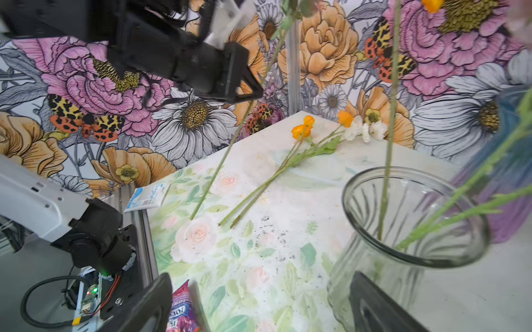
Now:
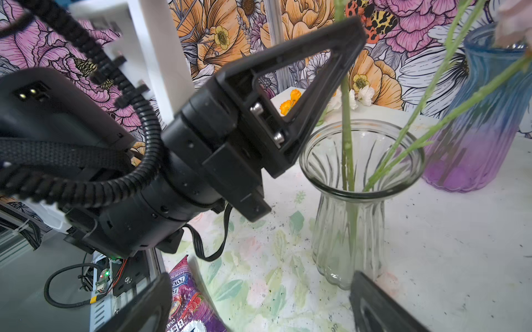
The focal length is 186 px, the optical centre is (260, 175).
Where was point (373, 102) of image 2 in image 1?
[384, 137]
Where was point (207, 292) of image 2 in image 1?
[208, 326]
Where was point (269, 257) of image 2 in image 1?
[278, 293]
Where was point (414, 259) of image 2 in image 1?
[436, 313]
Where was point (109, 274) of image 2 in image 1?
[97, 291]
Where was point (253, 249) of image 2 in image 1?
[260, 280]
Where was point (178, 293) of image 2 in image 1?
[177, 326]
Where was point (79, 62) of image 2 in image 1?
[98, 63]
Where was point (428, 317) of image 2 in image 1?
out of view
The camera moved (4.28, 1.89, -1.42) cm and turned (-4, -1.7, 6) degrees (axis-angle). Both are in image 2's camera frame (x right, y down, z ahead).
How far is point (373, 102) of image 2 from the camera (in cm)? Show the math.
Match in image 1: (384, 137)
Lens distortion: small
With the camera's turn undone = (384, 137) rotated by (4, 1.7, -6) degrees = (389, 109)
Shift in x = 389 - 373 = 16 px
Pixels from centre = 389 - 260 = 129 px
Depth = (focal length * move right - pixels from centre * move ahead) / shift = (186 * 4.28 - 129 * (-1.42)) / 16 = (796.08 - (-183.18)) / 16 = 979.26 / 16 = 61.2 cm
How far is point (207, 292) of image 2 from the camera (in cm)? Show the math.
Match in image 1: (208, 326)
Lens distortion: small, but non-square pixels can throw off triangulation
Depth by eye ~ 33.3 cm
